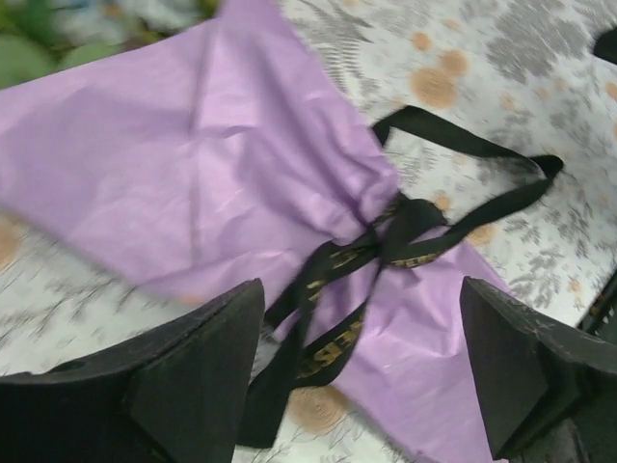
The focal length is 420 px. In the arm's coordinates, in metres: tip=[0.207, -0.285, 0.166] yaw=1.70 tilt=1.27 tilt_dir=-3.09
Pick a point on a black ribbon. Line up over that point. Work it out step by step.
Black ribbon: pixel (305, 367)
Where the gripper would land: (321, 332)
Gap right in the picture ≈ -0.009 m
Gap up in the picture ≈ -0.020 m
Picture right, in the arm's axes = (cos(yaw), sin(yaw)) = (cos(1.70), sin(1.70)) = (-0.129, 0.992)
Picture up, in the arm's axes = (-sin(yaw), cos(yaw)) = (-0.992, -0.129)
Move = gap right × picture right + gap up × picture up = -0.009 × (-0.129, 0.992) + (-0.020) × (-0.992, -0.129) = (0.021, -0.006) m
Goal = tip + move = (0.207, -0.285) + (0.021, -0.006) = (0.228, -0.291) m
Distance to move = √(0.021² + (-0.006)²) = 0.022 m
Lined up before moving (within 0.02 m)? 0.022 ≥ 0.02, so no
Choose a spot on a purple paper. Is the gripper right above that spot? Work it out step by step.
Purple paper: pixel (186, 153)
Where the gripper would land: (321, 332)
Gap right in the picture ≈ -0.093 m
Gap up in the picture ≈ 0.111 m
Picture right, in the arm's axes = (cos(yaw), sin(yaw)) = (cos(1.70), sin(1.70)) = (-0.129, 0.992)
Picture up, in the arm's axes = (-sin(yaw), cos(yaw)) = (-0.992, -0.129)
Move = gap right × picture right + gap up × picture up = -0.093 × (-0.129, 0.992) + 0.111 × (-0.992, -0.129) = (-0.098, -0.107) m
Goal = tip + move = (0.207, -0.285) + (-0.098, -0.107) = (0.109, -0.392) m
Distance to move = √((-0.098)² + (-0.107)²) = 0.145 m
Lined up (within 0.02 m)? 0.145 ≥ 0.02, so no
